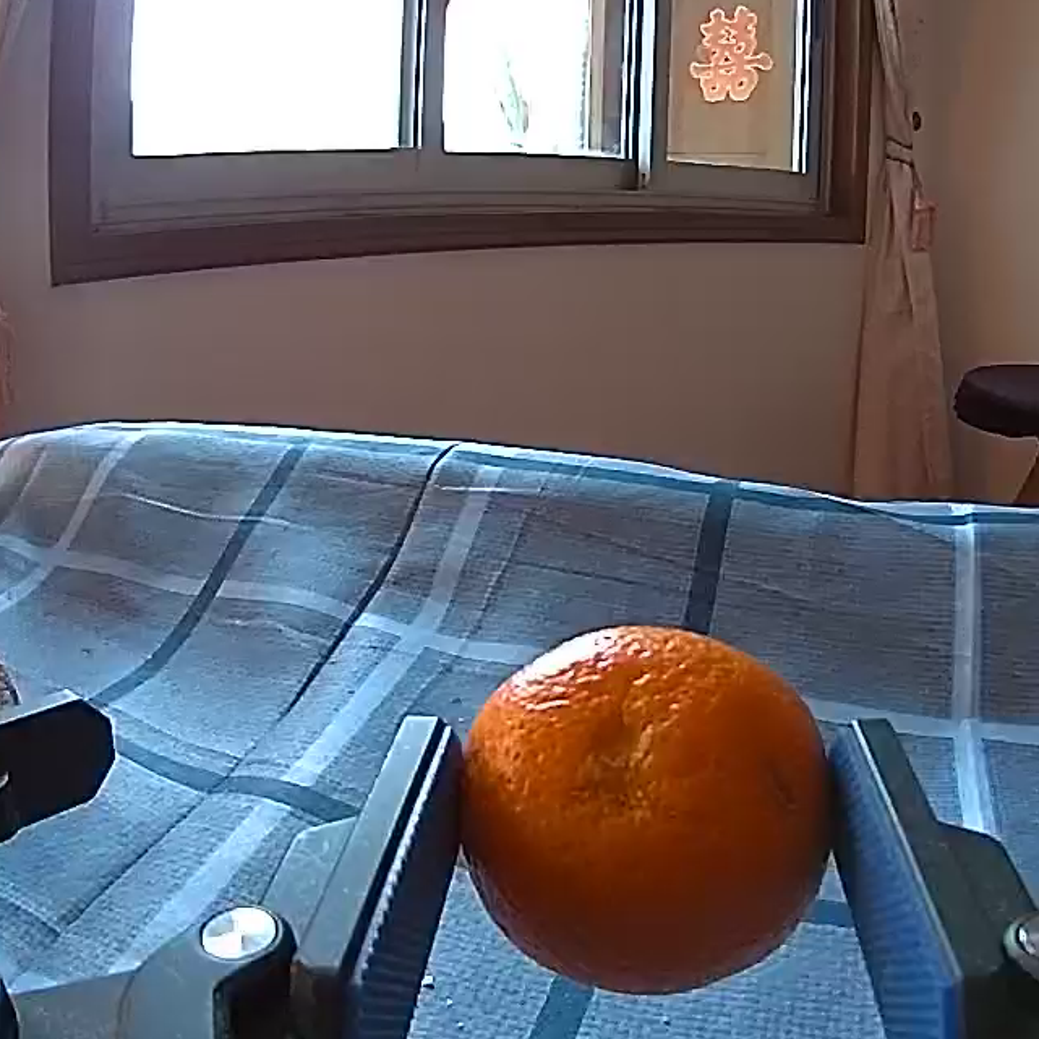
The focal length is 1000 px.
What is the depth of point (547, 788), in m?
0.106
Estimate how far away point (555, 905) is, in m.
0.102
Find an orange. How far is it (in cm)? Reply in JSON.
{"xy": [649, 798], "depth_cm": 10.4}
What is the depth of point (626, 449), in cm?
191.7
